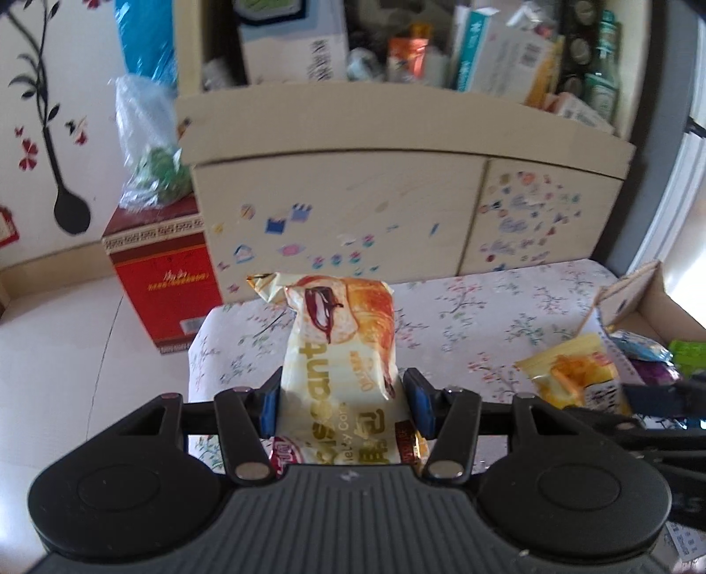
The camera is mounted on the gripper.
Depth estimate for point (170, 50), please.
Answer:
41.4 centimetres
How much more distant than point (299, 422) is point (597, 209)?
Answer:
24.6 centimetres
Report the depth value at point (448, 298).
Answer:
35.0 centimetres
Estimate, in the real 3D scene, the distance from point (267, 186) to point (597, 209).
Answer:
43.5 centimetres
Camera-to-point (512, 226) range?
Answer:
34.6 centimetres
Compute the depth of point (546, 70) in camera coordinates.
Answer:
24.5 centimetres
distance from camera to point (267, 186)?
Answer:
25.9 centimetres
how far point (299, 422) from point (448, 298)
Answer:
27.5 centimetres
